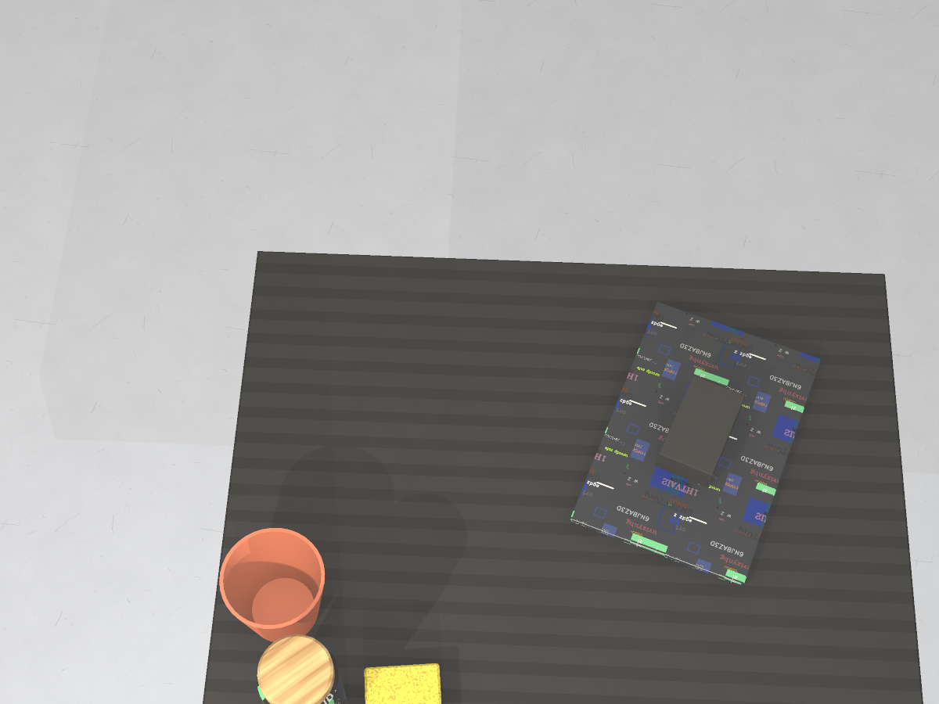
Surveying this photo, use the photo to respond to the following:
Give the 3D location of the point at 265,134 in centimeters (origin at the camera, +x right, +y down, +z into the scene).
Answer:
(-31.0, -33.0, 233.8)

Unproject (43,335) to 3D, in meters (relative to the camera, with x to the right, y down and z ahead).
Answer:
(-0.605, -0.023, 2.185)

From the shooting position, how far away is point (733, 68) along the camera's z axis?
239.3 cm

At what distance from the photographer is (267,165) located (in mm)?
2314

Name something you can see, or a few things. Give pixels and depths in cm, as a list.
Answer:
- book (745, 465): 134.8 cm

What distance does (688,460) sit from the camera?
1318 mm

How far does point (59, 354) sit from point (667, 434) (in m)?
1.13

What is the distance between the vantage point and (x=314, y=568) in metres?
1.25

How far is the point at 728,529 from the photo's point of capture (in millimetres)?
1321

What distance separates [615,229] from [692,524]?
0.99 m

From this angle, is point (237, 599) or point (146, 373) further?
point (146, 373)

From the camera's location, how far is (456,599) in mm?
1303

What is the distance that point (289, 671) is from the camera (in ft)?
3.71

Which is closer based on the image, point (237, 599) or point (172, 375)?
point (237, 599)

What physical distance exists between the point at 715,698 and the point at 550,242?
1.09 meters

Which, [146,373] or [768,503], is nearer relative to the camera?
[768,503]

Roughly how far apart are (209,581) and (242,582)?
2.553 feet

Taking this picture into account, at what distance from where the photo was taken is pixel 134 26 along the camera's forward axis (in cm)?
243.2
